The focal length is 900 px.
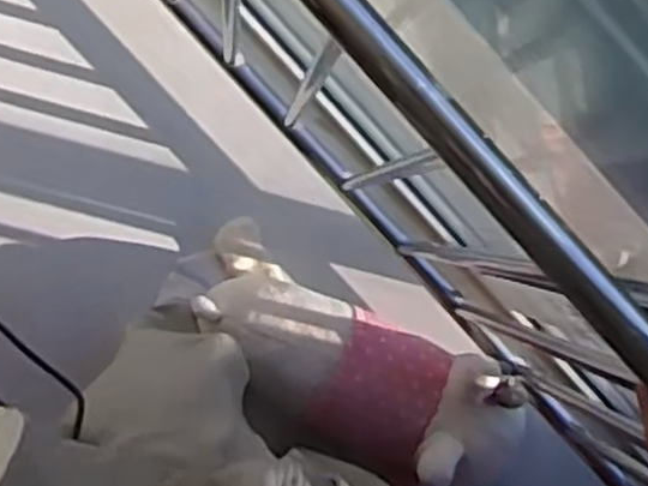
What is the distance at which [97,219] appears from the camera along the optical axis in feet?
4.776

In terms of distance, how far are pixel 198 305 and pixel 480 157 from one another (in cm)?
76.3

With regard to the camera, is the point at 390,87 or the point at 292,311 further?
the point at 292,311

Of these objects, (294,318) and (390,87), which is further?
(294,318)

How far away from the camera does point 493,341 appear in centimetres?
142.0

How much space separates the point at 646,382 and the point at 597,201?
77.0 centimetres

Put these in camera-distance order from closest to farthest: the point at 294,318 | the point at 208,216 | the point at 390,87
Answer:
the point at 390,87, the point at 294,318, the point at 208,216

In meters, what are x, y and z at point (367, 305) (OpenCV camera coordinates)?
(0.071, 0.099, 1.463)

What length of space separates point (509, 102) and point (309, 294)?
45.5 cm

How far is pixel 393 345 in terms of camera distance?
1.368 metres

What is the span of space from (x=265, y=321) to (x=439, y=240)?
311mm

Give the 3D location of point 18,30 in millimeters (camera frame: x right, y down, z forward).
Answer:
(-469, -326, 1372)

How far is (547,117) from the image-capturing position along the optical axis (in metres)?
1.444

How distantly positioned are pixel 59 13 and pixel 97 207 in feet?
1.040

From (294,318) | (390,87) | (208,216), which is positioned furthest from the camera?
(208,216)

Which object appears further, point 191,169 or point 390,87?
point 191,169

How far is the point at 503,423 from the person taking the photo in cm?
136.8

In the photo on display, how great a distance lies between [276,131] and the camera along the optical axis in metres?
1.415

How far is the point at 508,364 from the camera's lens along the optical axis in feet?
4.632

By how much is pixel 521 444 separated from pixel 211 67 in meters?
0.753

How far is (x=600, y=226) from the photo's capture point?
143.0 cm

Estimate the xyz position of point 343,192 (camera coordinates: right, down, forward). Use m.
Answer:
(0.030, -0.076, 1.362)

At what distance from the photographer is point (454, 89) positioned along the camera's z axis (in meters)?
1.486
